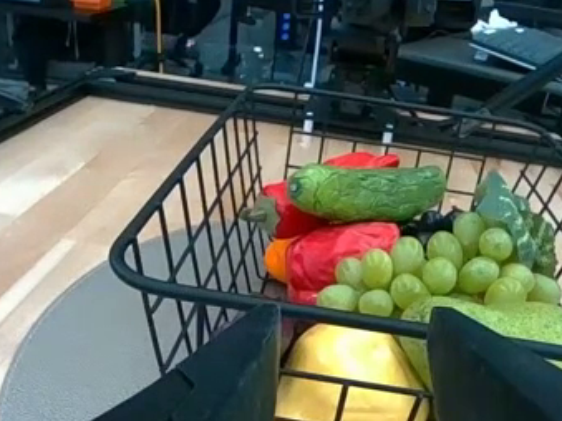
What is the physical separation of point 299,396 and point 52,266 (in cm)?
25.6

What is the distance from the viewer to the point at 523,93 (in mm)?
767

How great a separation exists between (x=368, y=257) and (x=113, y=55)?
2087 mm

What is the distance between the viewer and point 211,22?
2906mm

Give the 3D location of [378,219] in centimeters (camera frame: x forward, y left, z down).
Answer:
(35.2, -6.5, 0.6)

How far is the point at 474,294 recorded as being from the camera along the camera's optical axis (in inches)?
11.05

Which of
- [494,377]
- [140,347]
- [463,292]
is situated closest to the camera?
[494,377]

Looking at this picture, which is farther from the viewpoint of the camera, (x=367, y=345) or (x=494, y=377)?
(x=367, y=345)

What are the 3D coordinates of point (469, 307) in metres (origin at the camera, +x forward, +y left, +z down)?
(0.262, -0.095, 0.049)

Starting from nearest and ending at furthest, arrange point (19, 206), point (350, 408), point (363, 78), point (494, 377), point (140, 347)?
1. point (494, 377)
2. point (350, 408)
3. point (140, 347)
4. point (19, 206)
5. point (363, 78)

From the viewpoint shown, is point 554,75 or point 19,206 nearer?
point 19,206

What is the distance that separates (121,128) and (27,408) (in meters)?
0.492

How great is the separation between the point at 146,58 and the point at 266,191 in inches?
85.53

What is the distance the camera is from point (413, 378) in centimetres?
24.5

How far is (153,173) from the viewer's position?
607mm

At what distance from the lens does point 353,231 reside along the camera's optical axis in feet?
1.111

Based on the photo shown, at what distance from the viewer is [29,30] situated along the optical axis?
212.0cm

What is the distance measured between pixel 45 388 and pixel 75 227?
0.650ft

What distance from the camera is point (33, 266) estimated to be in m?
0.415

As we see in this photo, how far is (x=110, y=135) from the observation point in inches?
27.53

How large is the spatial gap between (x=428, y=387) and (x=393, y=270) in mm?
70

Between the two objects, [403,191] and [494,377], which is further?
[403,191]

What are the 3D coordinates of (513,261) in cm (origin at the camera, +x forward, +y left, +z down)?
(28.4, -12.6, 2.8)
